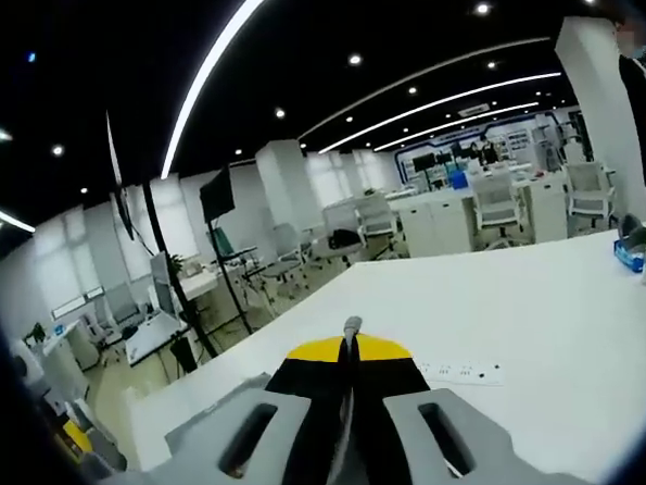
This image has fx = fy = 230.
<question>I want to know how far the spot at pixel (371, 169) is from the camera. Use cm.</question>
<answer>542.5 cm</answer>
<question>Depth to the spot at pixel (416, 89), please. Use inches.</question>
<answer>137.3 in</answer>
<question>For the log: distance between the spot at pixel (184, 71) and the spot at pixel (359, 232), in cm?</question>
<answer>284.7 cm</answer>
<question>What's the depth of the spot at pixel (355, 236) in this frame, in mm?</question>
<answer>2672 mm</answer>
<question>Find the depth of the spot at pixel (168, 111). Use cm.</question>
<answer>221.1 cm</answer>
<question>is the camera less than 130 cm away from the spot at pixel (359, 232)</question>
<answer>no</answer>
